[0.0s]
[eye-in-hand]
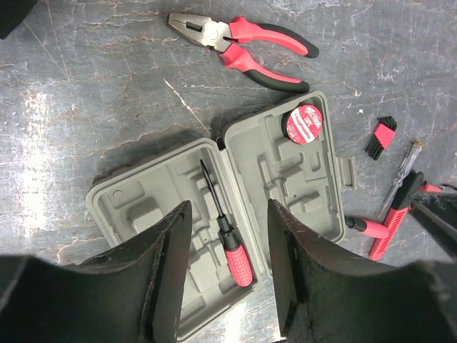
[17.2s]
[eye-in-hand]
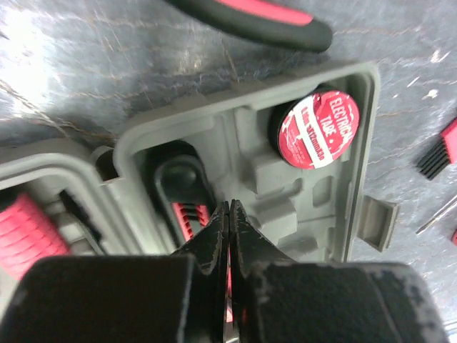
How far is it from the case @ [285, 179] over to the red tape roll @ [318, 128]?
3.4 cm.

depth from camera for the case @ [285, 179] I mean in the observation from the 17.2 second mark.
15.1 cm.

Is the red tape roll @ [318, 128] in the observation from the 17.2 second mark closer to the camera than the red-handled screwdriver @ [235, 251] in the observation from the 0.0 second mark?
Yep.

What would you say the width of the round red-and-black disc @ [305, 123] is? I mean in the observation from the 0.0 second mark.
4.7 cm.

